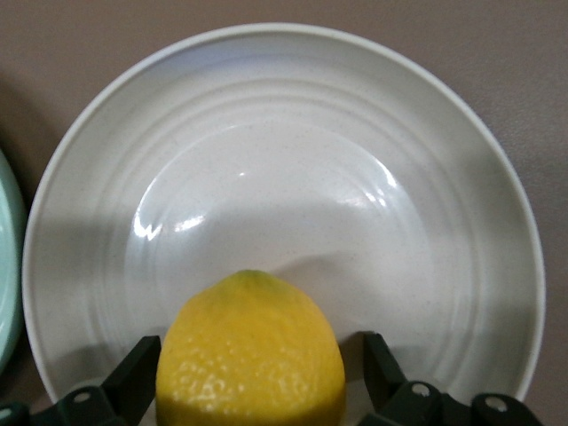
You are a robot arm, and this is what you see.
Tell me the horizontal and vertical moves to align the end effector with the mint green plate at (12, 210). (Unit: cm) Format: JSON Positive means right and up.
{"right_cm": -10.4, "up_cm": 6.3}
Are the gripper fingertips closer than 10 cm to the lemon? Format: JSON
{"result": true}
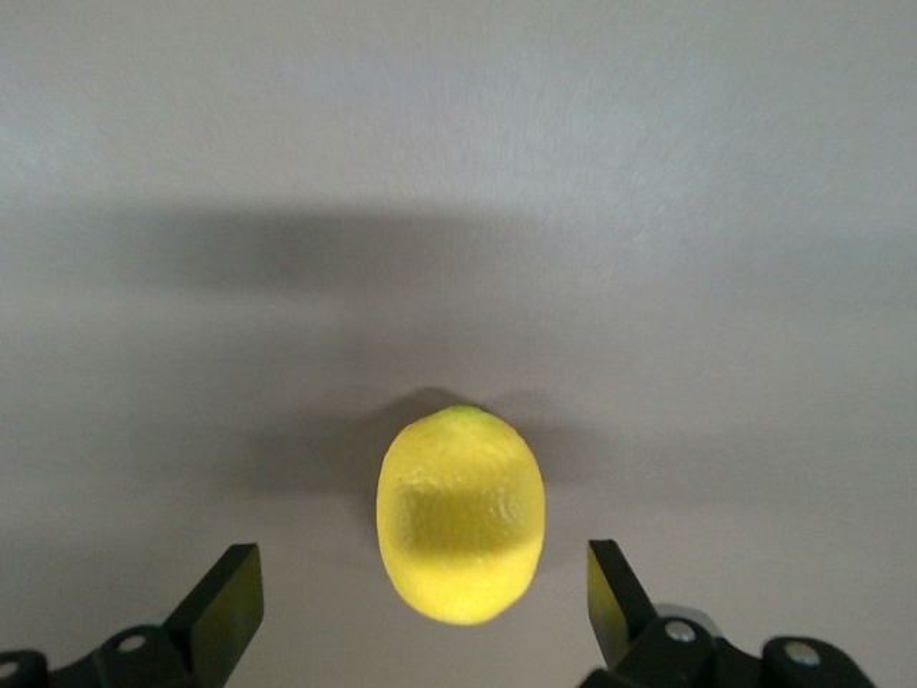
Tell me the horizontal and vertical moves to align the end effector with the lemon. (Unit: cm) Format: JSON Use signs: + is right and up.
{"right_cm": 1.0, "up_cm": 1.6}
